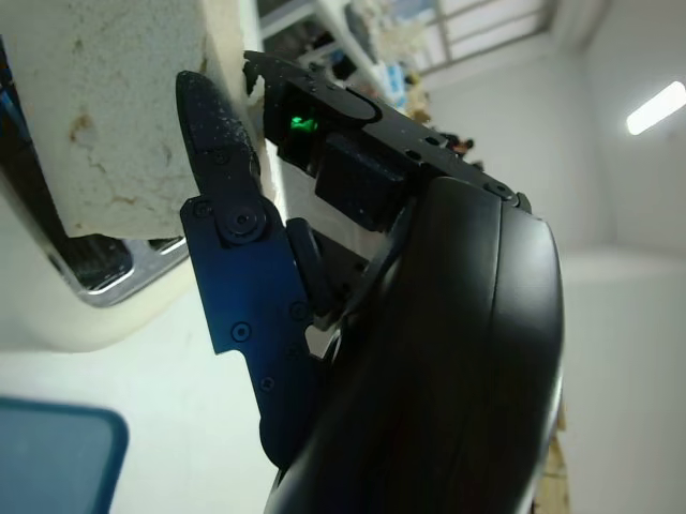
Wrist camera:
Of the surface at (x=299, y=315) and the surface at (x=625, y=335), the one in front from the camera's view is the surface at (x=299, y=315).
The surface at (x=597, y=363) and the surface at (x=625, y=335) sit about 0.32 meters from each other.
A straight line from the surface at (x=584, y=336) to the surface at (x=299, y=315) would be 3.60 meters long.
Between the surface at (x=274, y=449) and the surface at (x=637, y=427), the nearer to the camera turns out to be the surface at (x=274, y=449).
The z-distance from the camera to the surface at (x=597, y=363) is 2.73 meters.
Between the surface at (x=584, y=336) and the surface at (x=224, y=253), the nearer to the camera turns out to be the surface at (x=224, y=253).
